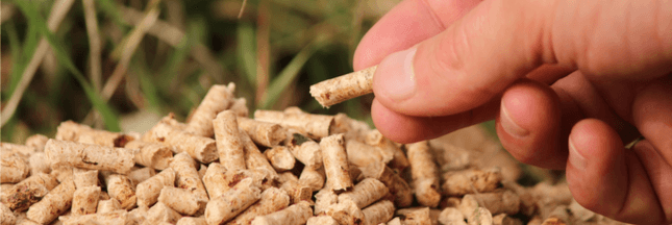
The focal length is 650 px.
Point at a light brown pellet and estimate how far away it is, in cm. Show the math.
Position in the image: (90, 156)
Edges: (45, 150), (134, 163)
Apparent size = √((134 - 45)² + (163 - 150)²) = 90 px
Physical size ≈ 2.1 cm
Distance from the camera = focal length × physical size / apparent size = 650 × 2.1 / 90 = 15.2 cm
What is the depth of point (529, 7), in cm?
11.3
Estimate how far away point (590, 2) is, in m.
0.108
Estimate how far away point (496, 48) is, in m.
0.116
